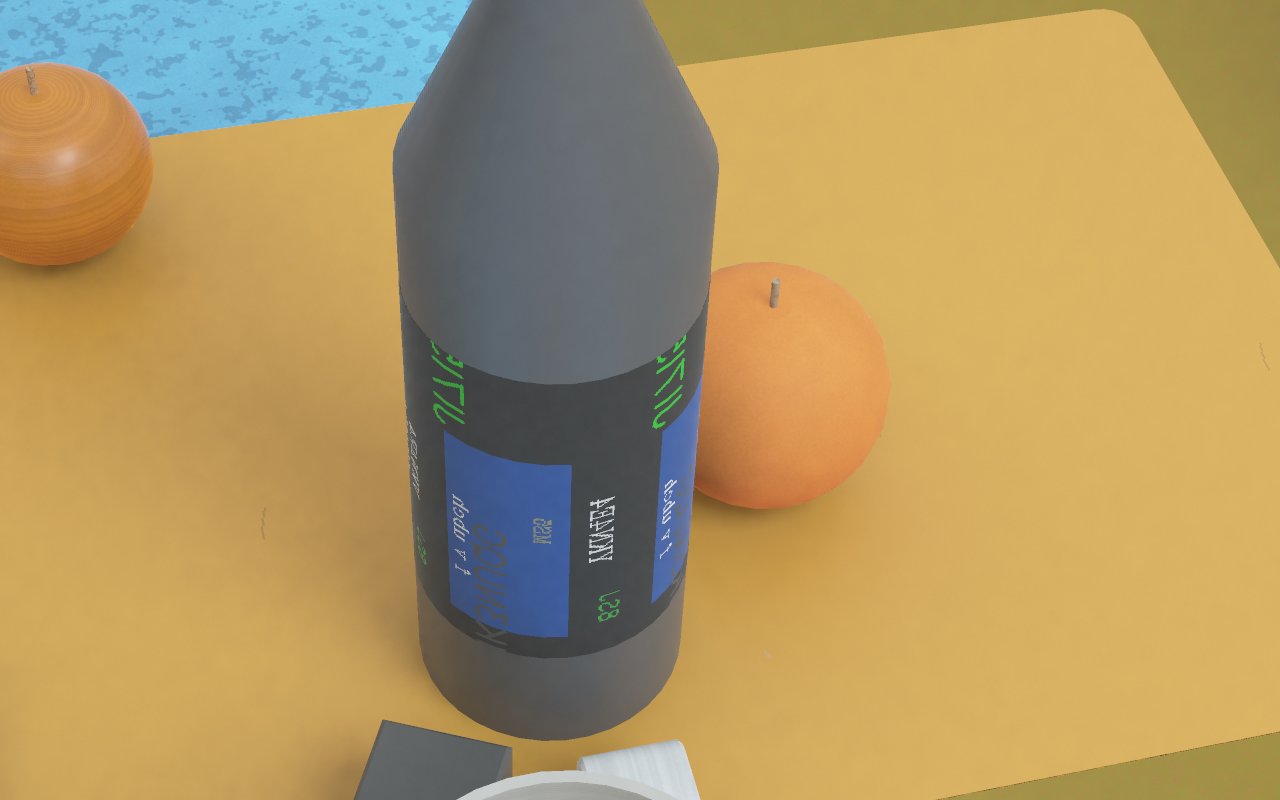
Tell me if the surface at (614, 539) is nearer to the camera than 50 inches. (yes/no)
Yes
Which lies at a shorter distance from the camera: the surface at (533, 109) or the surface at (424, 76)?
The surface at (533, 109)
Say how far the surface at (533, 109) is from the surface at (97, 192). (in inches)
10.9 inches
Report the depth value at the surface at (301, 9). (in inches)
34.6 inches
When you look at this picture and think about how far things are from the camera, which would you say is nearer, the surface at (115, 47) or the surface at (572, 278)?
The surface at (572, 278)
How long would a straight line from the surface at (301, 9) to the surface at (424, 76) be? (in inches)
2.3 inches
Roughly how far is the surface at (115, 47) from the surface at (614, 539) in the actual scene? (in inches)
13.8 inches
The surface at (97, 192) — depth? (in inches)
29.6 inches
